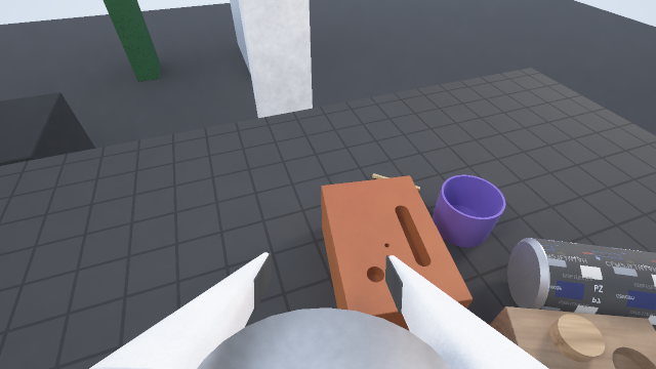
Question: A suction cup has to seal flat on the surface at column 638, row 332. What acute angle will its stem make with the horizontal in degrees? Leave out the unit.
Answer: 90

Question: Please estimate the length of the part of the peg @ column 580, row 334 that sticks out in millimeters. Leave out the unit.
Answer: 12

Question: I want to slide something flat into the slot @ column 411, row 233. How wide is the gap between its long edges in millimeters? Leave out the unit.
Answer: 13

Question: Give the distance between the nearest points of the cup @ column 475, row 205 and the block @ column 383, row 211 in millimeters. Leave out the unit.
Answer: 32

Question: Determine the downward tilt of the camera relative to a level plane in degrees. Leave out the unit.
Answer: 44

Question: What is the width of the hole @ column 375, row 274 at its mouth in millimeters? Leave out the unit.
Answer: 14

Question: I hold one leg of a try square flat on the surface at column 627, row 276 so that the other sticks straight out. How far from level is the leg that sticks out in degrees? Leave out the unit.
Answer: 72

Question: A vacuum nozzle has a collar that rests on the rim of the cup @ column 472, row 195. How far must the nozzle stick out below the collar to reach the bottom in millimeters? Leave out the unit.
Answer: 46

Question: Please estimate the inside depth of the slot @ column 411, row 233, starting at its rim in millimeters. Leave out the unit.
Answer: 18

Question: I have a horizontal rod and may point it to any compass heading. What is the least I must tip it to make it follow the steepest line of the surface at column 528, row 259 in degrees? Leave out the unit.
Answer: 90

